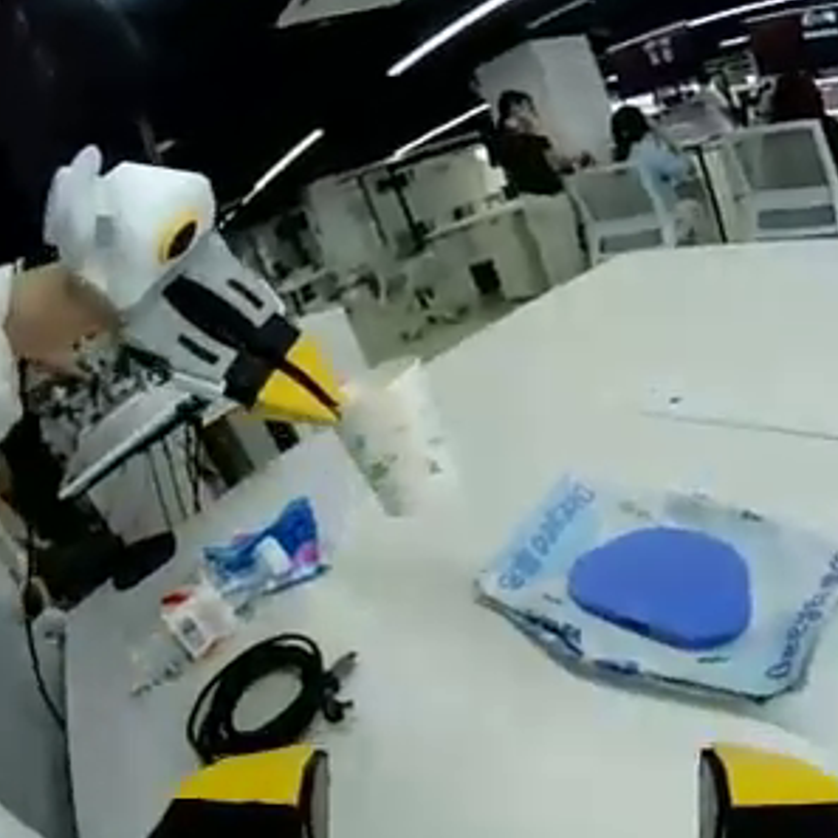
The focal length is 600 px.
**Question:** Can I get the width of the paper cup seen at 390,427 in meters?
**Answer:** 0.055

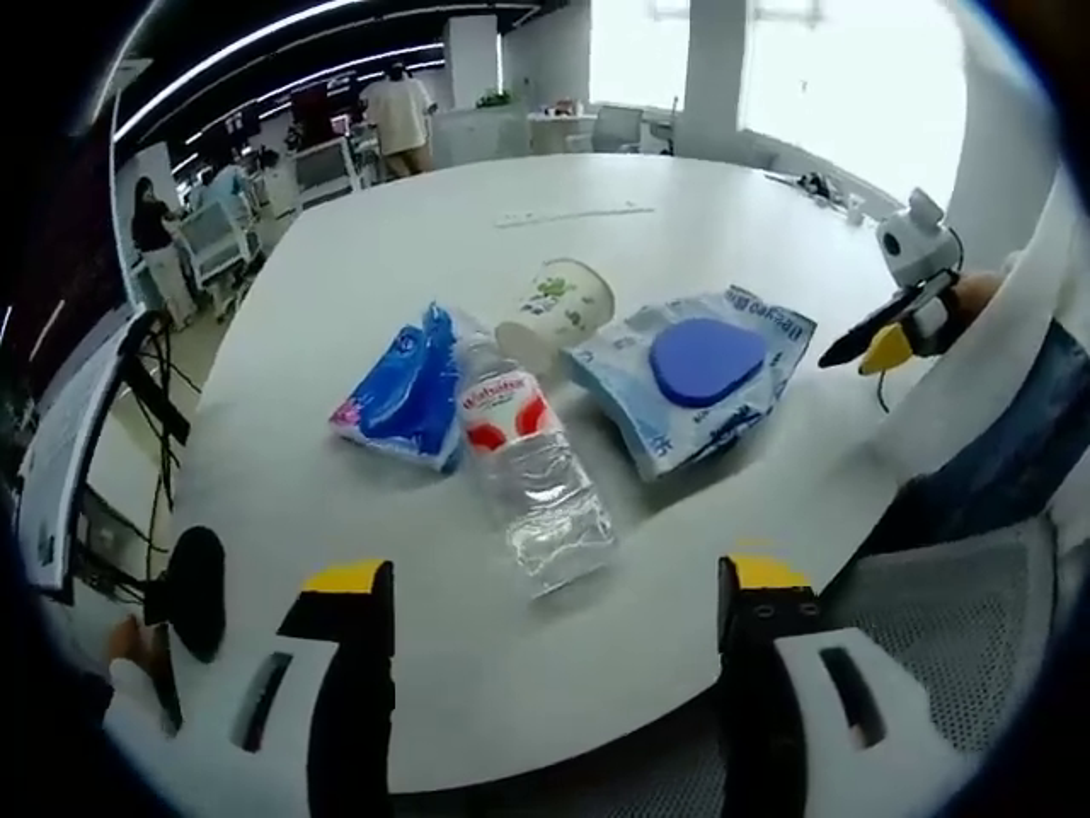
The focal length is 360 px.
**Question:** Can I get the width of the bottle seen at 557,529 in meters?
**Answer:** 0.049

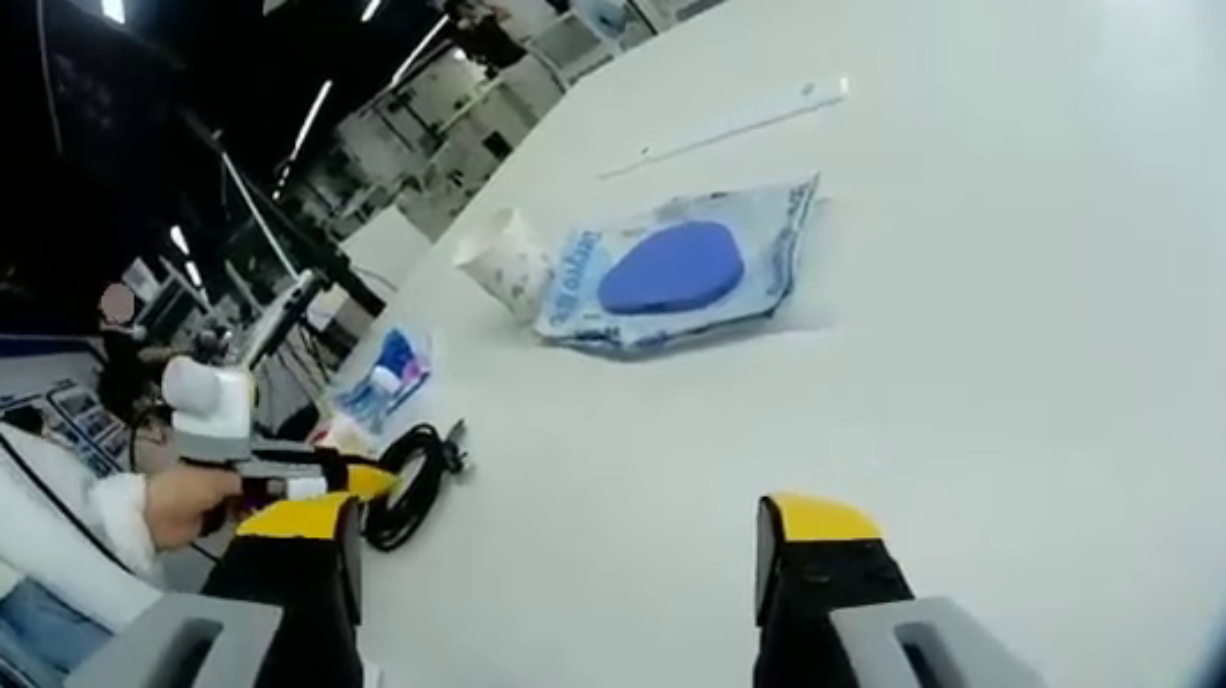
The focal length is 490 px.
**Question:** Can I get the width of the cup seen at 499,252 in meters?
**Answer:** 0.060

